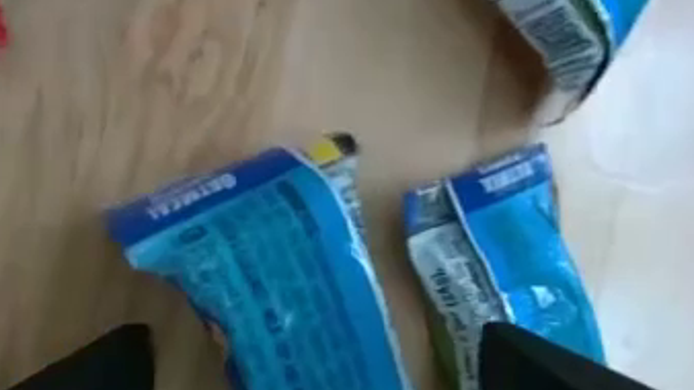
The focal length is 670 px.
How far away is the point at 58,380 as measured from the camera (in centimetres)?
7.7

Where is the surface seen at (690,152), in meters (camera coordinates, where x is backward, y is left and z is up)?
(-0.177, -0.084, 0.010)

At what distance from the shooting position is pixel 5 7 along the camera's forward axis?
96 millimetres

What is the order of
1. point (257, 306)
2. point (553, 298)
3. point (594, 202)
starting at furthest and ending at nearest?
point (594, 202) > point (553, 298) > point (257, 306)

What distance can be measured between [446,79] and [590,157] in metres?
0.043

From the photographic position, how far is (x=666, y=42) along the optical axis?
0.172 meters

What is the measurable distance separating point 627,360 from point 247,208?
11.3cm

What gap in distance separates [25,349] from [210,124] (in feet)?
0.156

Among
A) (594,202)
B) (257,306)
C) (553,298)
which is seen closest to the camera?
(257,306)

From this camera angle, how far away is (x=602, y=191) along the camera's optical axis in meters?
0.161

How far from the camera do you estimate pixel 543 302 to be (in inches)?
5.04

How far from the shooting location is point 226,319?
9.2cm

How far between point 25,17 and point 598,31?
0.312ft

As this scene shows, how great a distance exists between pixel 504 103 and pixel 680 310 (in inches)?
2.91

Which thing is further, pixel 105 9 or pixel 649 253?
pixel 649 253

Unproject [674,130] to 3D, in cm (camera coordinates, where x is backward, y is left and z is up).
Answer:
(-17.4, -7.8, 1.5)

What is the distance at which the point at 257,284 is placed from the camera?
93mm

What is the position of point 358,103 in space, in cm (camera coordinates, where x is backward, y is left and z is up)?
(-12.8, -0.2, 1.7)

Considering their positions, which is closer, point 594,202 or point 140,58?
point 140,58

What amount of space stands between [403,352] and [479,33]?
67mm

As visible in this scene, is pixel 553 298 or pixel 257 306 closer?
pixel 257 306

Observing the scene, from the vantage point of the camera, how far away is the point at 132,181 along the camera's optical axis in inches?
4.16

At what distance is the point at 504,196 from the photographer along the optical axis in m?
0.132
